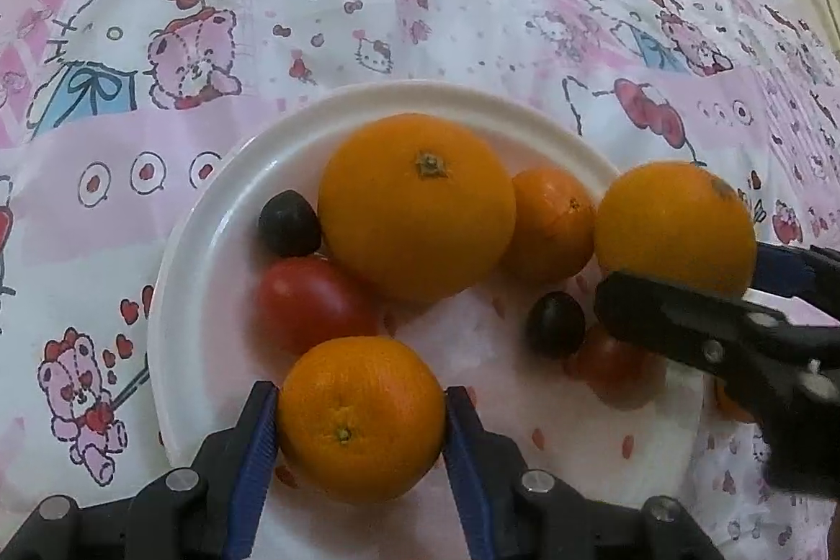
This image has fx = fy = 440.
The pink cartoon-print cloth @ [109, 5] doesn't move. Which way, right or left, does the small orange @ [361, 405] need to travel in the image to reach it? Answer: Left
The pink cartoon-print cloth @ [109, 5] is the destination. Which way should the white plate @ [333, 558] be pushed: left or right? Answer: Left
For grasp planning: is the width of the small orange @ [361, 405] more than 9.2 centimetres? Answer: No
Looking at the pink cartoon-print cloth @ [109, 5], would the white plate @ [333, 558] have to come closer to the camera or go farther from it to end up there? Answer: Farther
